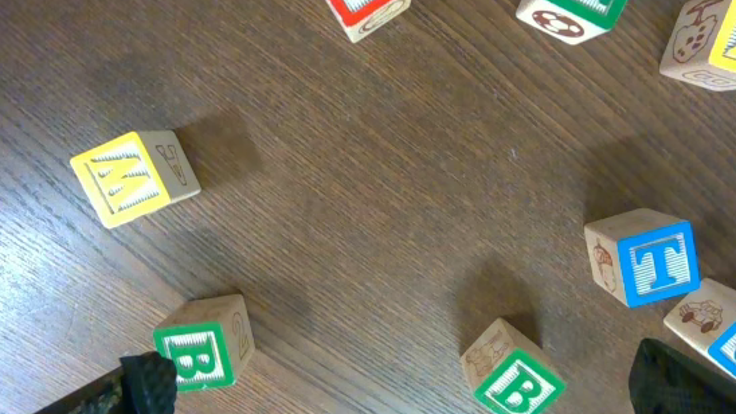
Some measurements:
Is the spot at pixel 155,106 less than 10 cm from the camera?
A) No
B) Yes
A
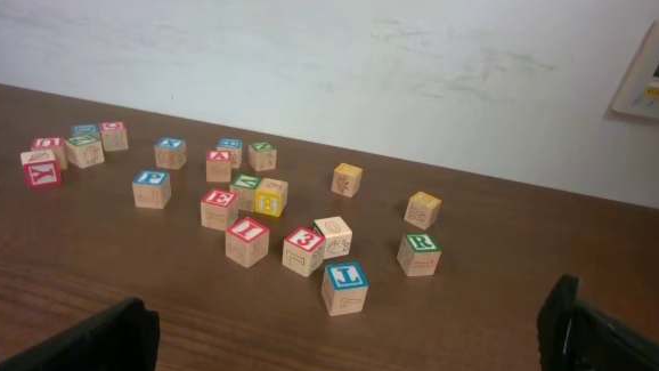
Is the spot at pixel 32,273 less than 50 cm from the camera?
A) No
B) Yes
B
